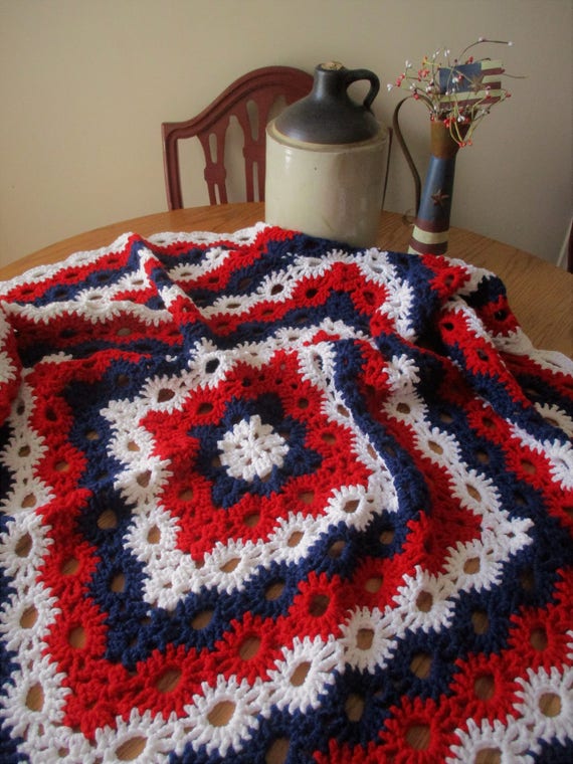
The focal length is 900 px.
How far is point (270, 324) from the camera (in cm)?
140.5
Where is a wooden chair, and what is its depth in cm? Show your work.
Location: (216, 125)
Edge pixels: (168, 203), (295, 68)
Size in pixels = sqrt((295 - 168)^2 + (203 - 68)^2) = 185 px
Real size: about 39.0 cm
Distance = focal length * real size / size in pixels = 900 * 39.0 / 185 = 189.7 cm
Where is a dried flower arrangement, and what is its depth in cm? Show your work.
Location: (456, 87)
Edge pixels: (388, 84), (510, 93)
Size in pixels = sqrt((510 - 388)^2 + (93 - 84)^2) = 122 px
Real size: about 18.4 cm
Distance = focal length * real size / size in pixels = 900 * 18.4 / 122 = 135.7 cm
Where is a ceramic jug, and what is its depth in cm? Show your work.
Location: (328, 160)
Edge pixels: (322, 236), (336, 63)
Size in pixels = sqrt((336 - 322)^2 + (236 - 63)^2) = 174 px
Real size: about 26.9 cm
Distance = focal length * real size / size in pixels = 900 * 26.9 / 174 = 139.1 cm
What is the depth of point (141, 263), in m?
1.45
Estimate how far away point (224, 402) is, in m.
1.27
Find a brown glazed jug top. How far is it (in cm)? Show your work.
Location: (332, 109)
Edge pixels: (279, 132), (379, 86)
Size in pixels = sqrt((379 - 279)^2 + (132 - 86)^2) = 110 px
Real size: about 16.7 cm
Distance = focal length * real size / size in pixels = 900 * 16.7 / 110 = 136.6 cm
